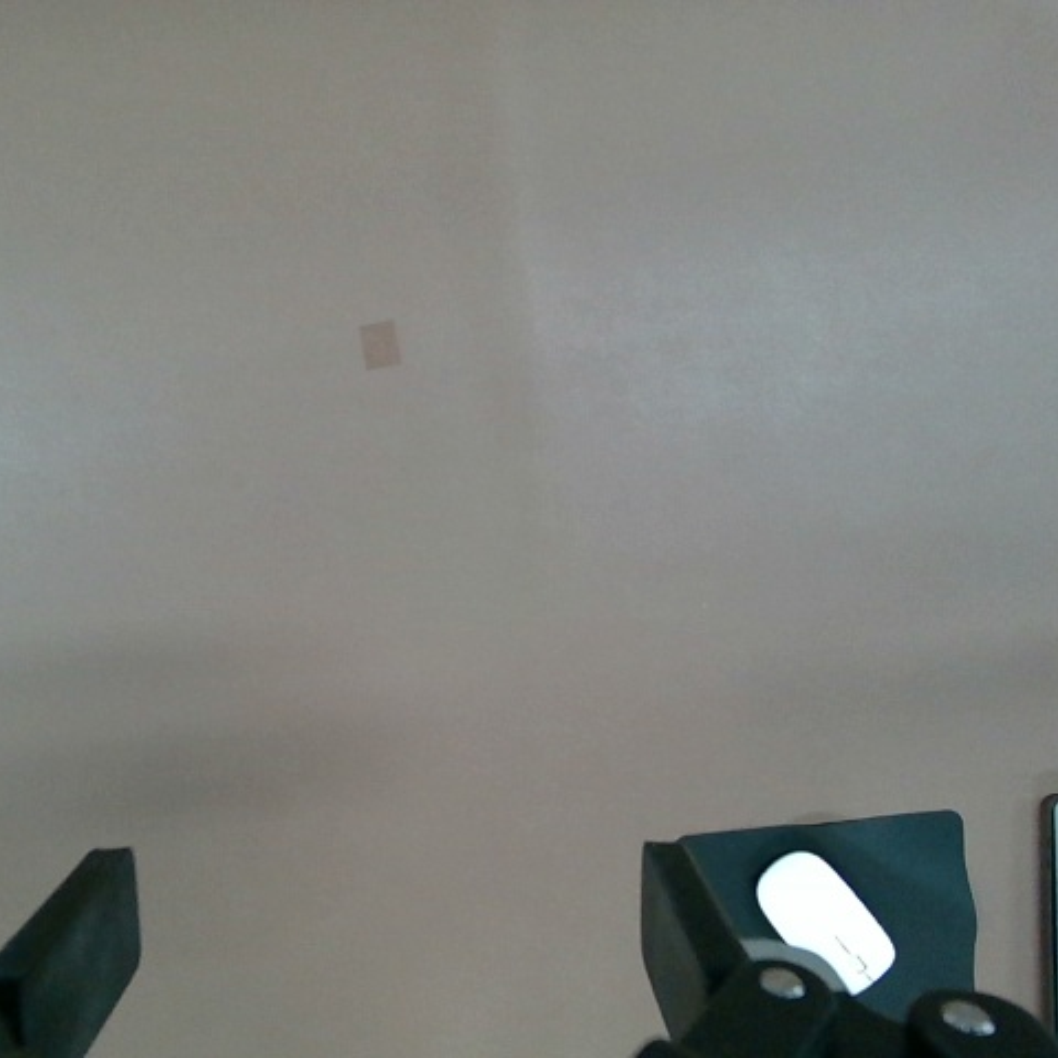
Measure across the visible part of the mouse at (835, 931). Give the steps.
Actual size ~ 10.6 cm
Edge pixels: (769, 865), (880, 976)
Size in the image = sqrt((880 - 769)**2 + (976 - 865)**2) = 157 px
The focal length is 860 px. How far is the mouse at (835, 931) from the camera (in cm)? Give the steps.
Distance = focal length * actual size / size in the image = 860 * 10.6 / 157 = 58.1 cm
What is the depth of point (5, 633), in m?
0.58
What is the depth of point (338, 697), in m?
0.59
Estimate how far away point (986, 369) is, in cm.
57.6
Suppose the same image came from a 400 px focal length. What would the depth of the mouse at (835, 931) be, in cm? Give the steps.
Distance = focal length * actual size / size in the image = 400 * 10.6 / 157 = 27.0 cm
